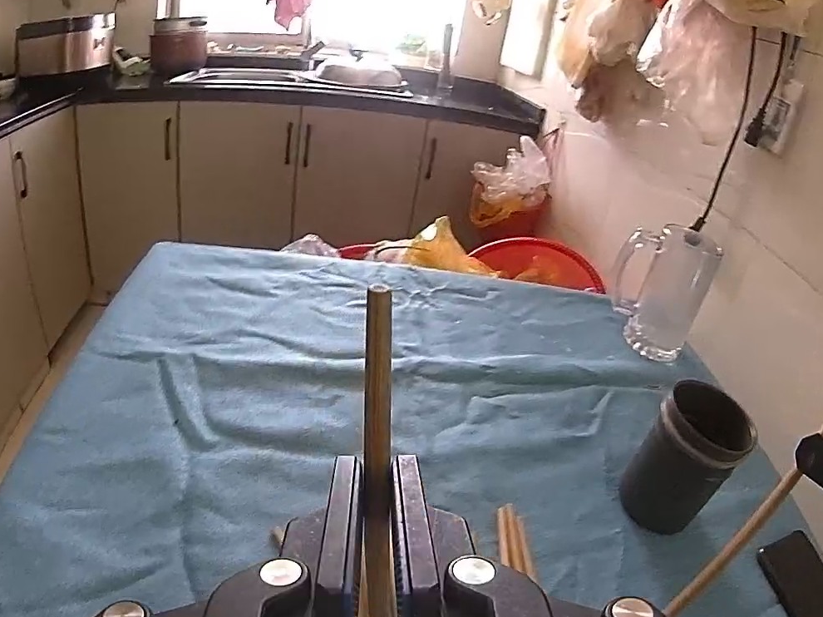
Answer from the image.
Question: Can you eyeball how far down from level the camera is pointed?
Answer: 31 degrees.

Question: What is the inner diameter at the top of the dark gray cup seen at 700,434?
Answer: 2.8 inches.

